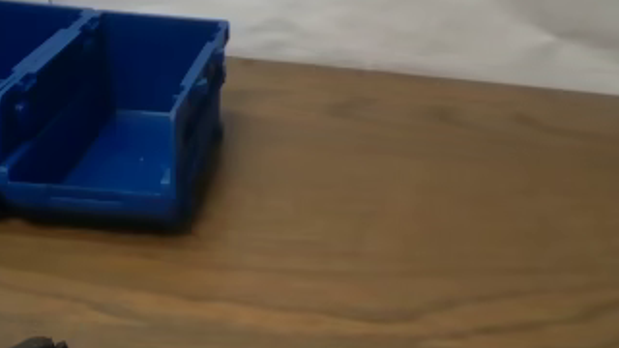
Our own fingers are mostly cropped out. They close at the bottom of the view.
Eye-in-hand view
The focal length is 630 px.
Q1. Does aligning the hand with the tray at (12,105) involve moving right? Answer yes or no.
A1. no

Q2. The tray at (12,105) — how far ahead of the fingertips along the approach axis? Report lengths in metres.
A2. Roughly 0.204 meters ahead of the tips.

